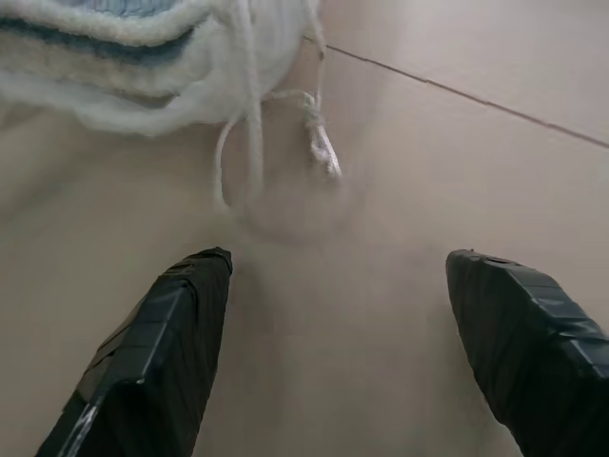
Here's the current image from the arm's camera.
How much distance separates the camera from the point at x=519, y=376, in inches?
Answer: ~2.6 in
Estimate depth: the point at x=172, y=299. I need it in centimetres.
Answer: ~6.7 cm
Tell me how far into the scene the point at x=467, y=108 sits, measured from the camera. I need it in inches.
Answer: ~5.8 in
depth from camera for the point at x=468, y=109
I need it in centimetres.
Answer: ~14.8 cm
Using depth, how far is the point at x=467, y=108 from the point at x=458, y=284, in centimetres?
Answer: ~8.8 cm
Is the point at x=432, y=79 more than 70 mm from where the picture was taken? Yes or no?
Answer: yes
